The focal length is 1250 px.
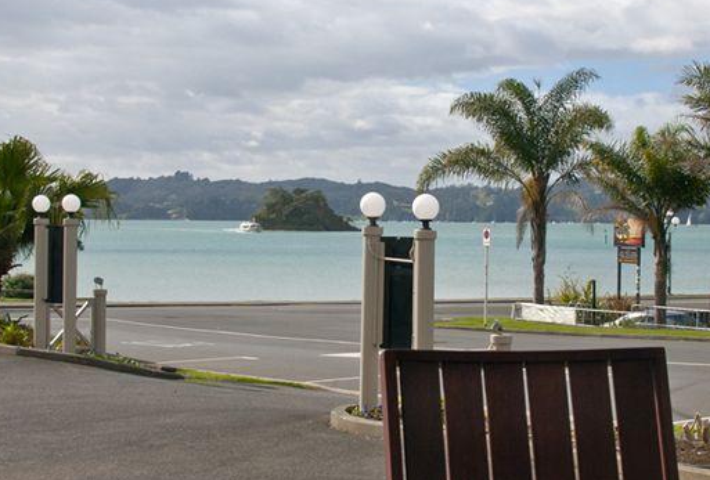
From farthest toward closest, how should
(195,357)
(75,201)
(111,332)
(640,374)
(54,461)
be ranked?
(111,332) > (195,357) > (75,201) > (54,461) > (640,374)

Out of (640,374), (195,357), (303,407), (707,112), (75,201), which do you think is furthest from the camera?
(707,112)

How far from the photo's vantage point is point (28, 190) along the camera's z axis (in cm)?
2048

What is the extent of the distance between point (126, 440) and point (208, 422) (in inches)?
42.7

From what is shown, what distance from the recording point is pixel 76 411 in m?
12.2

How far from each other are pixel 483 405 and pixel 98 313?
15.6 metres

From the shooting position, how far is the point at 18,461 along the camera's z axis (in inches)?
375

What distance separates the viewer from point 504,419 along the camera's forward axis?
349 centimetres

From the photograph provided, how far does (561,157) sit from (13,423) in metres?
27.4

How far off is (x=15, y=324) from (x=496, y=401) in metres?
17.4

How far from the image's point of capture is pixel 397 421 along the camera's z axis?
133 inches

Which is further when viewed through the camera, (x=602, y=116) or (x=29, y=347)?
(x=602, y=116)

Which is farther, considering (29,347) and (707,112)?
(707,112)

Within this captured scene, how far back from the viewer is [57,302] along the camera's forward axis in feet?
60.2

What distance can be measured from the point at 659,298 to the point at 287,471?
2887 centimetres

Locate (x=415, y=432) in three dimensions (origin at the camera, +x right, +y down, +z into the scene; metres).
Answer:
(0.17, 0.52, 3.41)

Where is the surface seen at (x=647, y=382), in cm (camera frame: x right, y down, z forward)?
(84, 41, 357)

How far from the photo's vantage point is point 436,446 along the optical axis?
3.42 m

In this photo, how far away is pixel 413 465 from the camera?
3.38m

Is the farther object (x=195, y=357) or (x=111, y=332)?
(x=111, y=332)

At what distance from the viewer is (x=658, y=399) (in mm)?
3541

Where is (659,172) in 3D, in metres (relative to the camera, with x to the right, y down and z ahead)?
(9.01, -2.00, 36.64)

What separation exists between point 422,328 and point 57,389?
15.9 ft
